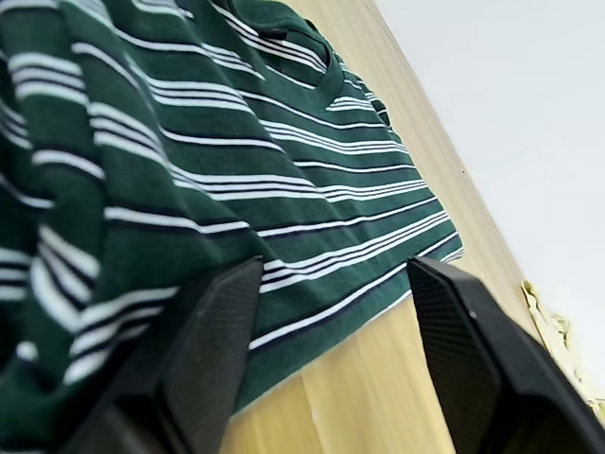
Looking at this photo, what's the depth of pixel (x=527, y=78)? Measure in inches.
21.3 inches

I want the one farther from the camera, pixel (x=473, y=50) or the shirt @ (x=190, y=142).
pixel (x=473, y=50)

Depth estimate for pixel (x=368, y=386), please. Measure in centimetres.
14.3 centimetres

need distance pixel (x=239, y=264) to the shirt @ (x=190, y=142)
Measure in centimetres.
6.1 centimetres

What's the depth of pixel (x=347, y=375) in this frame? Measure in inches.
5.3 inches

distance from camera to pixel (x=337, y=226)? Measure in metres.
0.161 metres

